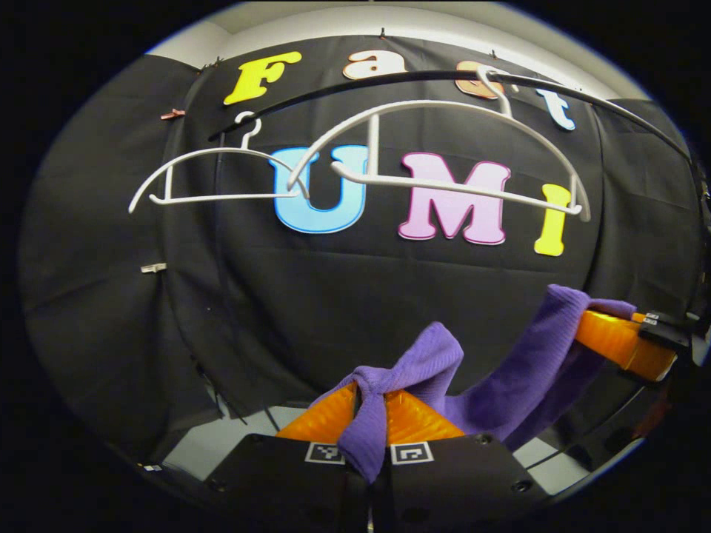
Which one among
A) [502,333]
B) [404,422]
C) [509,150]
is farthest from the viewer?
[502,333]

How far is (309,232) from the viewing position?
68.7 cm

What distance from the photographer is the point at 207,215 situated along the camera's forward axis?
71.2 centimetres

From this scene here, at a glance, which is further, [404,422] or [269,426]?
[269,426]

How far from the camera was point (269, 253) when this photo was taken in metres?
0.72

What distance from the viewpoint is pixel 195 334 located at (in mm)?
782

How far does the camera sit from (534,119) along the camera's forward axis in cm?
44.0

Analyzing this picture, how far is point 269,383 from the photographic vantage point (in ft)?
2.90

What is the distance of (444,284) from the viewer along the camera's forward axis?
0.69m

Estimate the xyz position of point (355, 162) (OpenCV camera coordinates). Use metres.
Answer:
(-0.004, -0.342, 0.626)

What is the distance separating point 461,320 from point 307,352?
568 millimetres

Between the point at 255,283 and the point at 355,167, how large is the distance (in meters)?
0.53

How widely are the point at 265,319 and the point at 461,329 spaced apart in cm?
68.9

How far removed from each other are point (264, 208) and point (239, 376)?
0.80 metres

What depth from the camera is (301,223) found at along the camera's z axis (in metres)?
0.69

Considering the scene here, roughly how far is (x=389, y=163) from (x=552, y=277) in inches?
28.55

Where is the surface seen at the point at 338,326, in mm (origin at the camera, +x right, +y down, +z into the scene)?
(-60, 231, 774)

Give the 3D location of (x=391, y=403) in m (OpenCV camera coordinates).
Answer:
(0.018, 0.083, 0.106)

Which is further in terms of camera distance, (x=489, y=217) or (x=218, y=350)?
(x=218, y=350)

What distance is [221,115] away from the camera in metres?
0.60

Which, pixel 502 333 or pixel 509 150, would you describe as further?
pixel 502 333

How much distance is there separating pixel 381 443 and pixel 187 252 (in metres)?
0.94

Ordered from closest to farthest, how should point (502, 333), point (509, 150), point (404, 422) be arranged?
point (404, 422), point (509, 150), point (502, 333)
